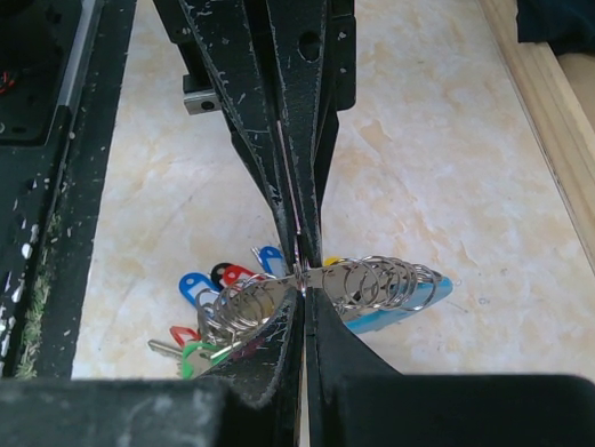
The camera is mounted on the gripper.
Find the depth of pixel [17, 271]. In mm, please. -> 326 millimeters.
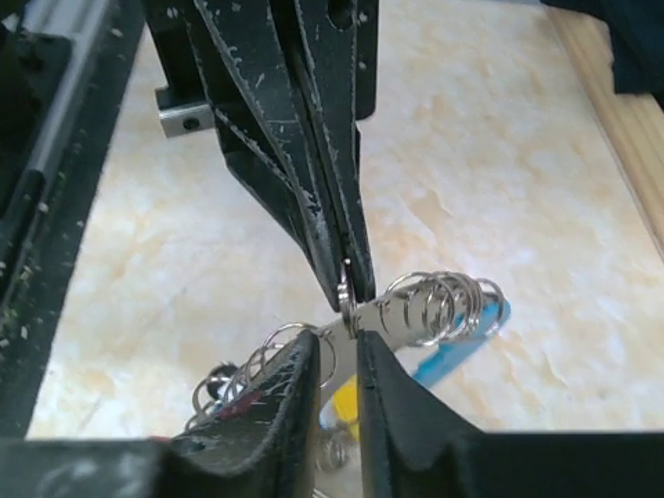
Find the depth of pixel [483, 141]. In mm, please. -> 470 millimeters.
